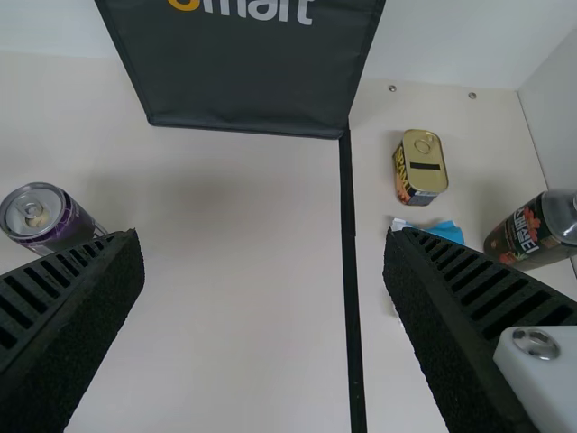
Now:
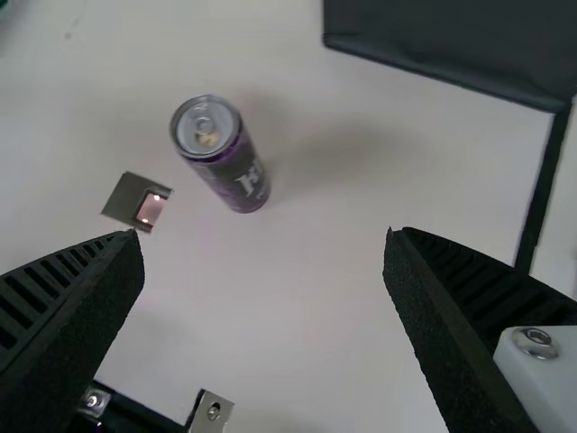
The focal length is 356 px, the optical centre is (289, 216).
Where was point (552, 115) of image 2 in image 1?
[336, 140]
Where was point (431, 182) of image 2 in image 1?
[264, 211]
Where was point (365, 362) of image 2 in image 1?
[249, 377]
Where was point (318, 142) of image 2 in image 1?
[163, 203]
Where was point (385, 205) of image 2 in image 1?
[232, 239]
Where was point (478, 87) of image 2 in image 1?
[280, 131]
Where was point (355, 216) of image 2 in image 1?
[209, 256]
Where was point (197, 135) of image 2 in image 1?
[28, 219]
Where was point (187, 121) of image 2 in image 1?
[15, 210]
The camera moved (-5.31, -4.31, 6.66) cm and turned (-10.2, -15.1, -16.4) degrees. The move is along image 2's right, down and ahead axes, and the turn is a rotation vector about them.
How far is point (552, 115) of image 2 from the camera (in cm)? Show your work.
In image 1: (336, 140)
Lens distortion: small
With the camera's turn undone = (336, 140) rotated by (10.2, 15.1, 16.4) degrees = (475, 95)
Parallax in x = 475 - 552 = -77 px
Pixels from centre = 475 - 289 = 186 px
Depth = (focal length × move right - pixels from centre × move ahead) / parallax = (356 × (-5.31) - 186 × 6.66) / (-77) = (-1890.36 - 1238.76) / (-77) = -3129.12 / (-77) = 40.6 cm
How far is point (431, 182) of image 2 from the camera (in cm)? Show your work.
In image 1: (264, 211)
Lens distortion: small
With the camera's turn undone = (264, 211) rotated by (10.2, 15.1, 16.4) degrees = (370, 153)
Parallax in x = 370 - 431 = -61 px
Pixels from centre = 370 - 289 = 81 px
Depth = (focal length × move right - pixels from centre × move ahead) / parallax = (356 × (-5.31) - 81 × 6.66) / (-61) = (-1890.36 - 539.46) / (-61) = -2429.82 / (-61) = 39.8 cm
